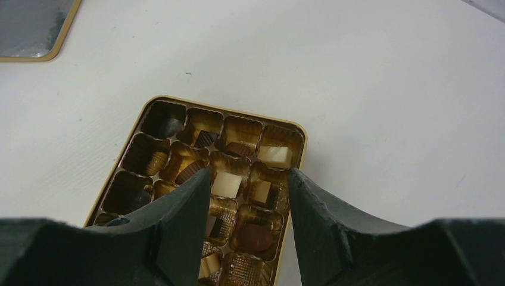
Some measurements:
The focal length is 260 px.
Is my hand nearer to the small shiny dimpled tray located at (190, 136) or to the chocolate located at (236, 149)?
The chocolate.
